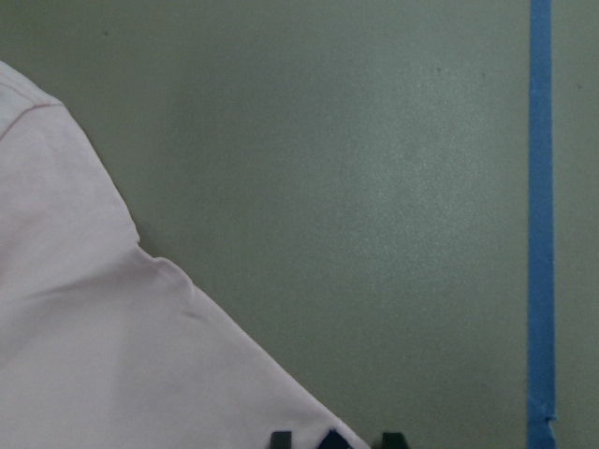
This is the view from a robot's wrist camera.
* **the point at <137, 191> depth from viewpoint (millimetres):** 192
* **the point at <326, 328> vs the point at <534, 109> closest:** point at <326, 328>
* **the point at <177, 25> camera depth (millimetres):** 223
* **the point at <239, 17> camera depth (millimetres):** 224
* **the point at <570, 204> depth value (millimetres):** 184
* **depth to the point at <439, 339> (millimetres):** 167
